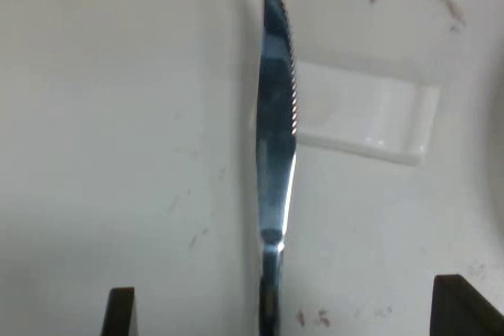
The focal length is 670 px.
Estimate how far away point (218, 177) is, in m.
0.301
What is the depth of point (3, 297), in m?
0.313
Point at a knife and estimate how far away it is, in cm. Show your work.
Location: (275, 149)
Edge pixels: (257, 191), (290, 191)
Size in pixels = 290 - 257 = 33 px
Actual size ~ 1.4 cm
Distance from the camera = focal length * actual size / size in pixels = 670 * 1.4 / 33 = 28.4 cm
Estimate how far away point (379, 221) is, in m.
0.287
